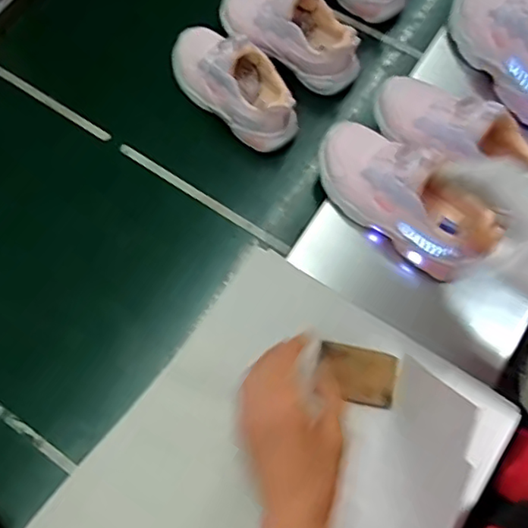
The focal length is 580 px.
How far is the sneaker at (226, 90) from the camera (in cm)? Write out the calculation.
Edge pixels: (178, 37), (296, 133)
True size across the line of sight ≈ 18.3 cm
Size in the image = √((296 - 178)² + (133 - 37)²) = 152 px
Depth = focal length · true size / size in the image = 580 · 18.3 / 152 = 69.8 cm
